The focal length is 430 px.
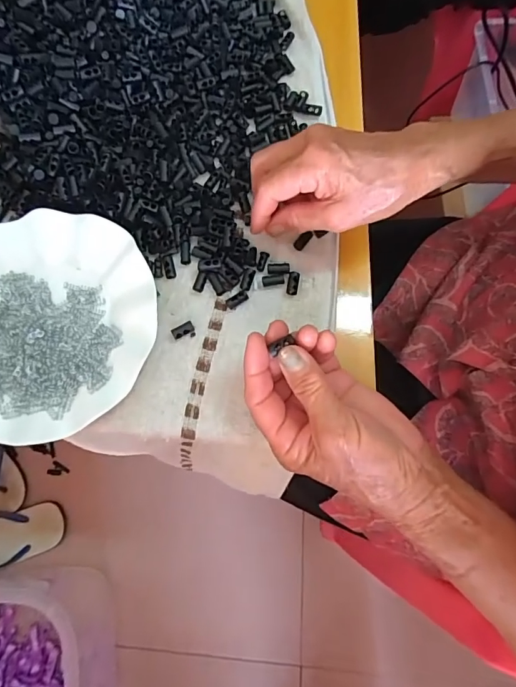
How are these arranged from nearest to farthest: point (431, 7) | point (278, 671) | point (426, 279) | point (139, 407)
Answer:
point (139, 407) < point (426, 279) < point (431, 7) < point (278, 671)

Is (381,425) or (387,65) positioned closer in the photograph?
(381,425)

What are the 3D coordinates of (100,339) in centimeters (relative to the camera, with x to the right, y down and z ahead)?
(-12.6, -0.4, 33.5)

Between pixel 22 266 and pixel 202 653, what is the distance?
69.1cm

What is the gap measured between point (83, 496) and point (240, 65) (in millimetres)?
723

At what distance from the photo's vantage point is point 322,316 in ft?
1.17

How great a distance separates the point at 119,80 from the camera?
356mm

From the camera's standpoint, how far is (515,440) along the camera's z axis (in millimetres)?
337

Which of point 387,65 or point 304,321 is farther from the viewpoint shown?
point 387,65

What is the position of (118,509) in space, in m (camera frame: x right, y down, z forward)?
(-0.250, 0.290, 0.777)

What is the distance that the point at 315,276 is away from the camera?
35.7 cm

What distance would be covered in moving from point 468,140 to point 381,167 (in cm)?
6.8

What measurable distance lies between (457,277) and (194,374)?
26.0 cm

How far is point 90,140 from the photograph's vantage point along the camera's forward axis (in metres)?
0.35

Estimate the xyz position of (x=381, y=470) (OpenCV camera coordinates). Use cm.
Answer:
(7.1, 7.3, 26.7)

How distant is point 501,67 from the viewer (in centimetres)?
60.5

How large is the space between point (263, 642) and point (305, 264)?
67.8cm

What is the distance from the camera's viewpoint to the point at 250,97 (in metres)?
0.39

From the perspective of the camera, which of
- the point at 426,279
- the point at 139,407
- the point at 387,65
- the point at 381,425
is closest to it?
the point at 381,425

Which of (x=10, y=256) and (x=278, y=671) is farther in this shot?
(x=278, y=671)

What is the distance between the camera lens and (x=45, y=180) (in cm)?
34.1

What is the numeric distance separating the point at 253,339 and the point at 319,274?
0.10m

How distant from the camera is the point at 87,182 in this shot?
0.34 m
